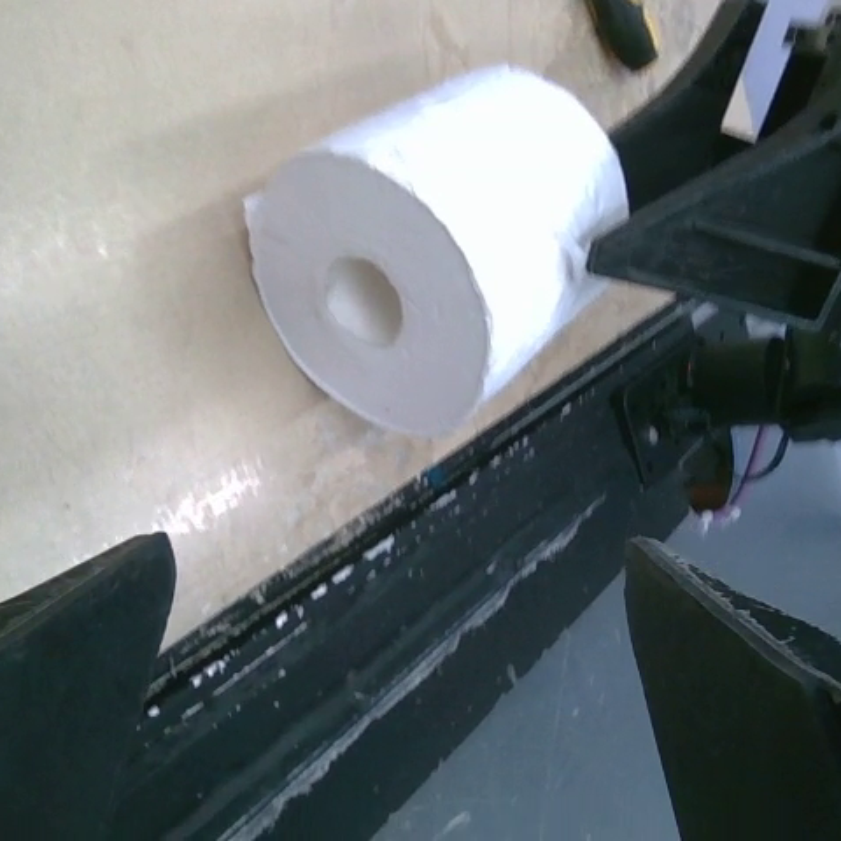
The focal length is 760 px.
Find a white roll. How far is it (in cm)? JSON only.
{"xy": [426, 223], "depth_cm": 22.7}
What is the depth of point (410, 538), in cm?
35.4
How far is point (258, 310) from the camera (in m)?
0.30
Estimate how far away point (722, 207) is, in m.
0.24
